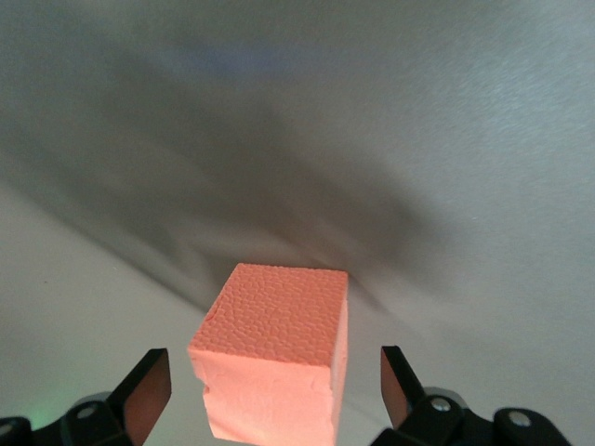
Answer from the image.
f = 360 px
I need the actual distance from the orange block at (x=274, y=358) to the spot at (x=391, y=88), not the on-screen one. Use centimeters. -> About 10.7cm.
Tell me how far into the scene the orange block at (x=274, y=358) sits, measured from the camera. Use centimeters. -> Estimated at 13.1cm.
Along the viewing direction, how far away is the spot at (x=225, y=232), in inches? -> Looks like 7.1in.
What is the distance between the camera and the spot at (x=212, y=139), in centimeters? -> The camera is 15.8cm from the spot at (x=212, y=139).
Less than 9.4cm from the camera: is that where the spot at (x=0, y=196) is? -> no
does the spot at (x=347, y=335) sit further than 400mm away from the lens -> no
